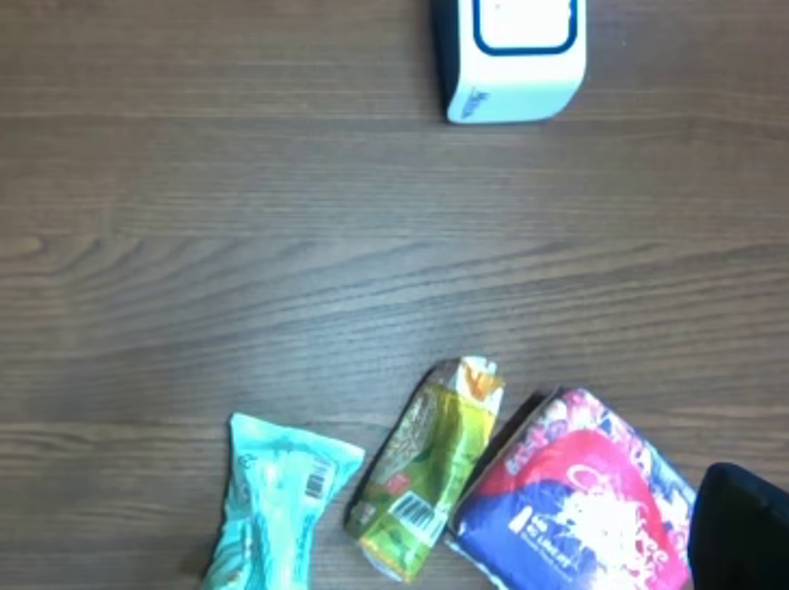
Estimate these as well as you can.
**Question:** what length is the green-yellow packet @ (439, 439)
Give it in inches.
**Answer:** 5 in, roughly.

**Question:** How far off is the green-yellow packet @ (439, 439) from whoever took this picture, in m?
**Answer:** I'd estimate 0.42 m.

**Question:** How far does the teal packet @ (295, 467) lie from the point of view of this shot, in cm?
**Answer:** It's about 43 cm away.

